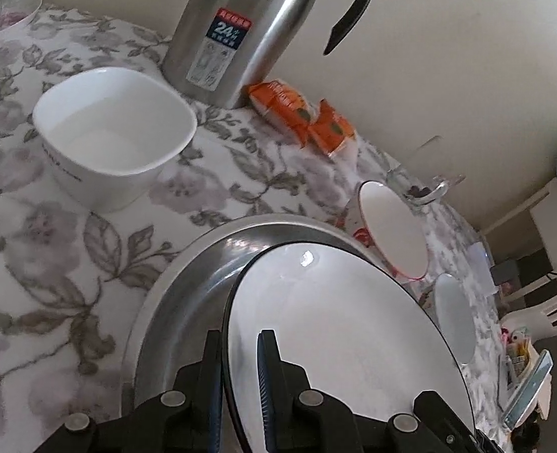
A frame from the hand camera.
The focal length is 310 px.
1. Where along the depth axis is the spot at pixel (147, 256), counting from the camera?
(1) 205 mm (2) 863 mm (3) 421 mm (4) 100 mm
1
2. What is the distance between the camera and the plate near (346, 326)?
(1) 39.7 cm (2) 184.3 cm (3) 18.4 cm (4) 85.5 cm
3
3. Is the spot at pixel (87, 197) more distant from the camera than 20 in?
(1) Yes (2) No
2
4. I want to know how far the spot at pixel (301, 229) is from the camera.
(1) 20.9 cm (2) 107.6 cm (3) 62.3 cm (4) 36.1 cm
1
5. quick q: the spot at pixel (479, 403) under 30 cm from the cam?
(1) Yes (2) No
2
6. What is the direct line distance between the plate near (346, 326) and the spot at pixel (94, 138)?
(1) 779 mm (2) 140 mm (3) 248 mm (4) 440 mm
3
